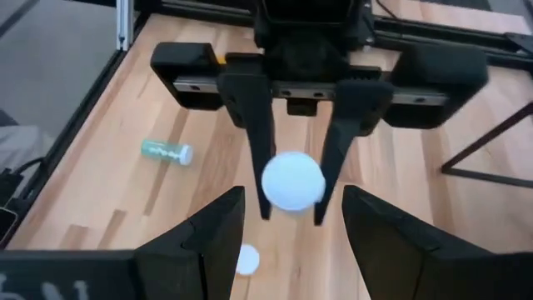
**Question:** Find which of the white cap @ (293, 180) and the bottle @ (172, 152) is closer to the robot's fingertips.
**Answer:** The white cap

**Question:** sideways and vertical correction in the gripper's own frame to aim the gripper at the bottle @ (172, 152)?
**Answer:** Left by 137 mm, down by 69 mm

